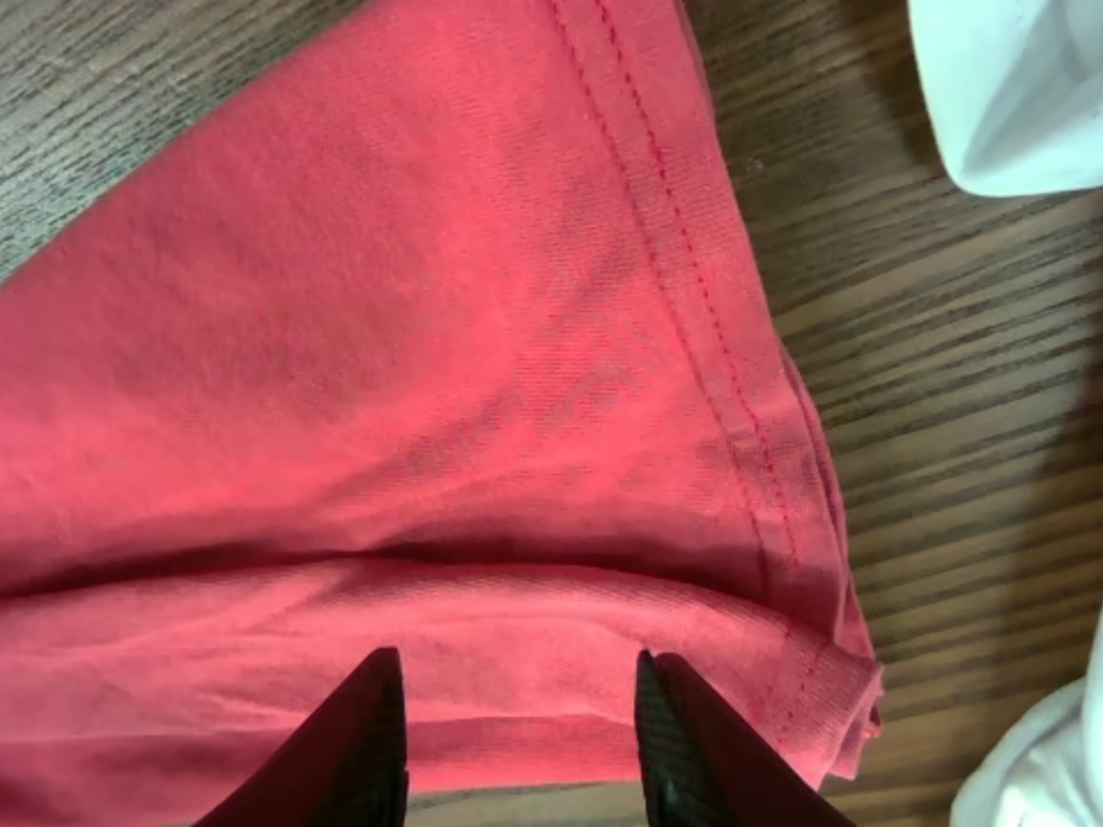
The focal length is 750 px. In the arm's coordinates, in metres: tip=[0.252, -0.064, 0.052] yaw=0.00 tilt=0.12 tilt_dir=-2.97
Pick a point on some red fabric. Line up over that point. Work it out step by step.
Red fabric: pixel (373, 400)
Where the gripper would land: (573, 460)
Offset right in the picture ≈ -0.041 m
Offset up in the picture ≈ 0.009 m
Picture right, in the arm's axes = (cos(yaw), sin(yaw)) = (cos(0.00), sin(0.00)) = (1.000, 0.000)
Picture up, in the arm's axes = (-sin(yaw), cos(yaw)) = (0.000, 1.000)
Move = offset right × picture right + offset up × picture up = -0.041 × (1.000, 0.000) + 0.009 × (0.000, 1.000) = (-0.041, 0.009) m
Target = tip + move = (0.252, -0.064) + (-0.041, 0.009) = (0.211, -0.055) m
Distance to move = √((-0.041)² + 0.009²) = 0.042 m
Lined up already (within 0.02 m)? 0.042 ≥ 0.02, so no
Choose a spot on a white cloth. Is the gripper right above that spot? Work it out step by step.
White cloth: pixel (1083, 90)
Where the gripper would land: (573, 460)
Offset right in the picture ≈ 0.071 m
Offset up in the picture ≈ 0.069 m
Picture right, in the arm's axes = (cos(yaw), sin(yaw)) = (cos(0.00), sin(0.00)) = (1.000, 0.000)
Picture up, in the arm's axes = (-sin(yaw), cos(yaw)) = (0.000, 1.000)
Move = offset right × picture right + offset up × picture up = 0.071 × (1.000, 0.000) + 0.069 × (0.000, 1.000) = (0.071, 0.069) m
Target = tip + move = (0.252, -0.064) + (0.071, 0.069) = (0.323, 0.005) m
Distance to move = √(0.071² + 0.069²) = 0.099 m
Lined up (within 0.02 m)? 0.099 ≥ 0.02, so no
